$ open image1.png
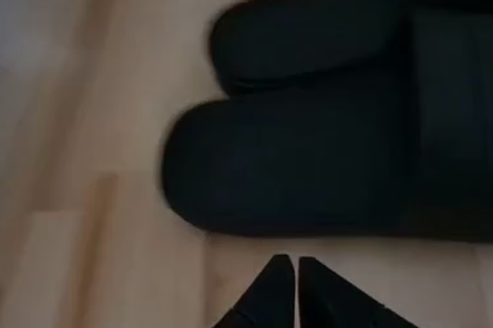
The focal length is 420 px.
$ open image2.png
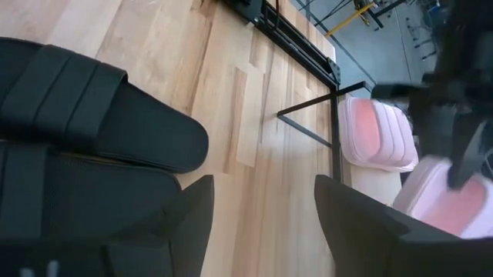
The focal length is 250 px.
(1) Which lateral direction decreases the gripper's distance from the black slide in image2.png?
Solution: left
